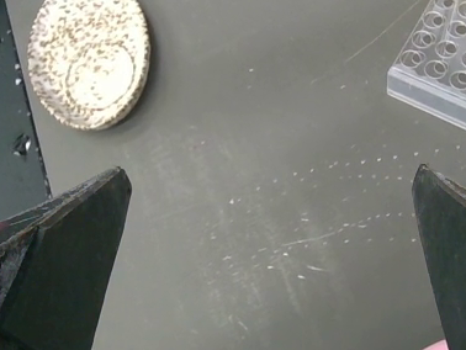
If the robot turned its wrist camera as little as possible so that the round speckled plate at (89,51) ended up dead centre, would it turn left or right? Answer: Left.
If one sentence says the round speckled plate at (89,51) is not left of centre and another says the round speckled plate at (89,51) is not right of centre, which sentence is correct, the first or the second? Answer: The second.
